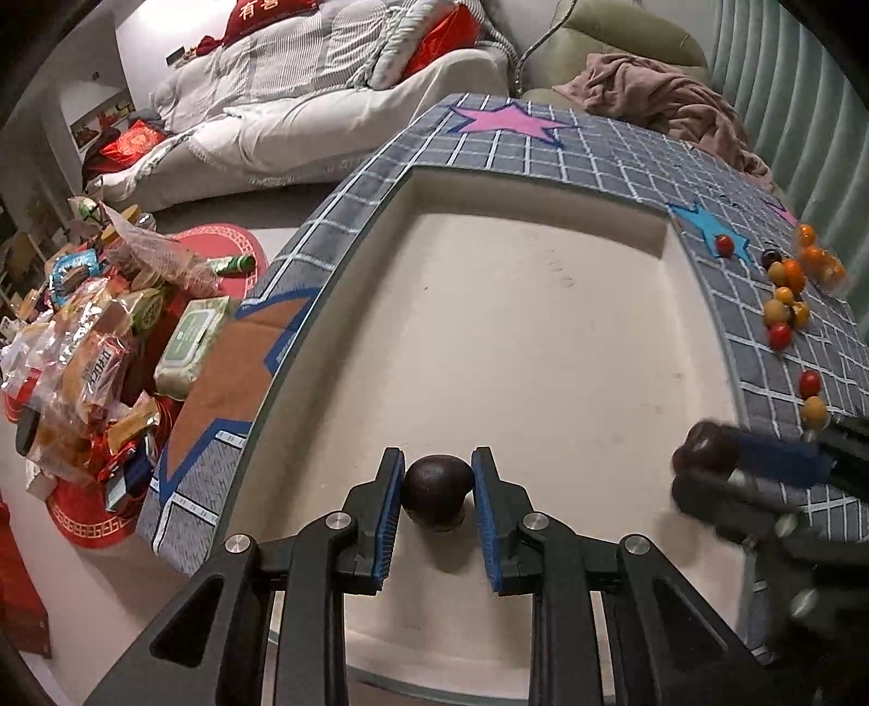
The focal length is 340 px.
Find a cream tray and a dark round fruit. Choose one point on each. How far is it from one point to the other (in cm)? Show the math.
Cream tray: pixel (517, 303), depth ≈ 18.2 cm
Dark round fruit: pixel (436, 496), depth ≈ 10.3 cm
Difference in the image plane ≈ 9.0 cm
Depth difference = 18.2 − 10.3 = 7.9 cm
Straight-line distance = √(difference in the image plane² + depth difference²) = √(9.0² + 7.9²) = 12.0 cm
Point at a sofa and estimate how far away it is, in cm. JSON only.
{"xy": [325, 98], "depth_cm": 83.9}
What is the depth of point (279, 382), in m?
0.123
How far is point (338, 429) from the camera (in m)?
0.147
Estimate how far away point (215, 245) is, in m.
0.576
